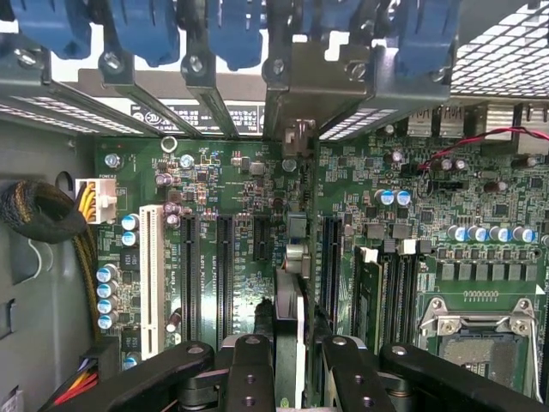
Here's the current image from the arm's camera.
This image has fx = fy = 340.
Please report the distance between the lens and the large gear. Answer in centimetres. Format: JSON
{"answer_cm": null}
depth of the blue clips at (x=232, y=29)
Answer in centimetres. Format: JSON
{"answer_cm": 7.2}
Let me know the depth of the spot at pixel (x=528, y=232). Answer in centimetres. Format: JSON
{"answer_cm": 19.6}
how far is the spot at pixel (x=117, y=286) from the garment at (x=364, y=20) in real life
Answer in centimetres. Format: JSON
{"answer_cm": null}
processor socket visible? Format: JSON
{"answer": true}
